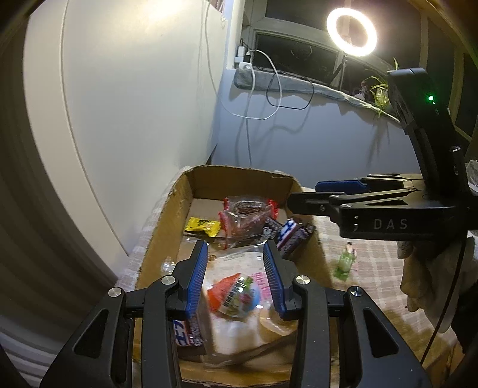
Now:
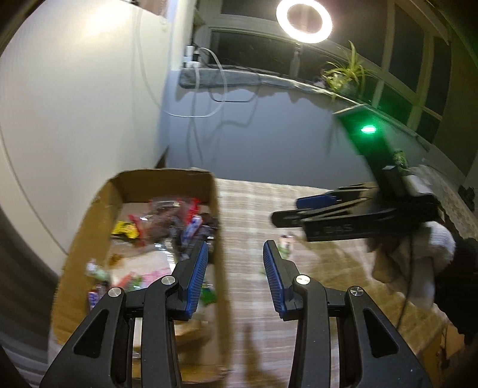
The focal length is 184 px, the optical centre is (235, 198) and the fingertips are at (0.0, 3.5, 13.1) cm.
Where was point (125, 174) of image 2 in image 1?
[200, 168]
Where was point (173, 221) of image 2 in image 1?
[267, 222]
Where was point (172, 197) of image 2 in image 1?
[252, 198]
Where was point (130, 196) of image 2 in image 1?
[200, 192]
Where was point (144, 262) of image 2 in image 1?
[238, 263]
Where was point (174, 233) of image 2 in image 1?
[267, 235]
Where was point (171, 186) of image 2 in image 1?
[249, 187]
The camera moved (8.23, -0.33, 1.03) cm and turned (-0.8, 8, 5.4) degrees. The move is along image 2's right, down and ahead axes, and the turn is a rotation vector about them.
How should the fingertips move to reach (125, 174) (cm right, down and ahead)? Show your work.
Match in image 1: (200, 168)
Lens distortion: too large to triangulate
Estimated depth ≈ 24.9 cm
Right of the camera ≈ -17.2 cm
Down from the camera ≈ -3.7 cm
From the fingertips = (right, down, depth) - fingertips = (-17.2, -3.7, 24.9) - (0.0, 3.5, 13.1) = (-17.2, -7.2, 11.8) cm
Between the fingers? no
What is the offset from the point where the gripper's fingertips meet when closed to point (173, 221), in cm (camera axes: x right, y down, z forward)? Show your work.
Match in image 1: (267, 222)
Lens distortion: small
With the camera's turn undone = (267, 222) rotated by (0.8, -8, -5.4) degrees = (243, 217)
Disparity in x = 243 - 173 = 70 px
Pixels from centre = 243 - 235 = 8 px
Depth = (focal length * move right - pixels from centre * move ahead) / disparity = (184 * 8.23 - 8 * 1.03) / 70 = (1514.32 - 8.24) / 70 = 1506.08 / 70 = 21.5 cm
Right of the camera ≈ -7.6 cm
Down from the camera ≈ 2.9 cm
From the fingertips = (right, down, depth) - fingertips = (-7.6, 2.9, 21.5) - (0.0, 3.5, 13.1) = (-7.6, -0.6, 8.4) cm
Between the fingers? no
